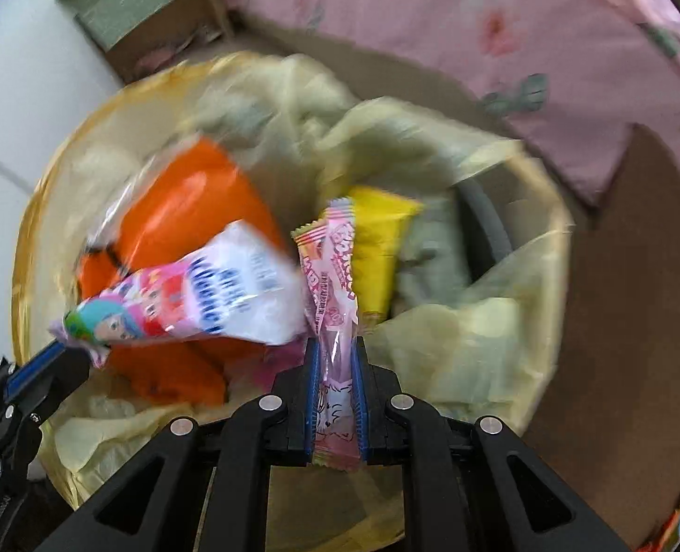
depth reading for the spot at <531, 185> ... 101 mm
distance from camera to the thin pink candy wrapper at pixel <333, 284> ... 111 mm
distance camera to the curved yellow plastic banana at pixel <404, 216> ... no curved yellow plastic banana in view
